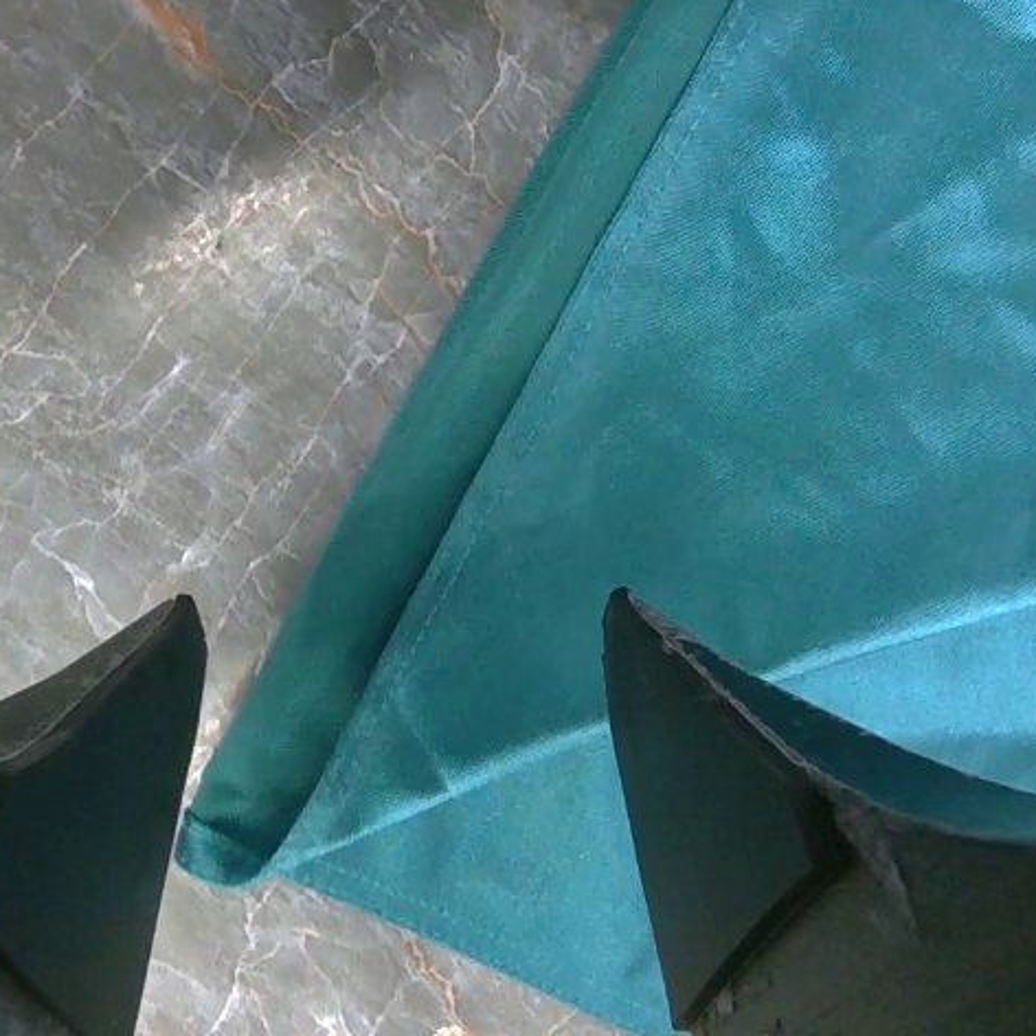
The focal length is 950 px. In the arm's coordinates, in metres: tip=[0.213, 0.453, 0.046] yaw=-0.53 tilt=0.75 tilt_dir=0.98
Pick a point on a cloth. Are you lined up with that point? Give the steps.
Cloth: at (931, 376)
Spot straight below the gripper: (394, 575)
Offset right in the image ≈ 0.102 m
Offset up in the image ≈ 0.038 m
Image right, in the arm's axes = (cos(yaw), sin(yaw)) = (cos(-0.53), sin(-0.53)) = (0.863, -0.506)
Image up, in the arm's axes = (-sin(yaw), cos(yaw)) = (0.506, 0.863)
Move = offset right × image right + offset up × image up = 0.102 × (0.863, -0.506) + 0.038 × (0.506, 0.863) = (0.107, -0.019) m
Target = tip + move = (0.213, 0.453) + (0.107, -0.019) = (0.320, 0.434) m
Distance to move = √(0.107² + (-0.019)²) = 0.109 m
Lined up (within 0.02 m)? 0.109 ≥ 0.02, so no
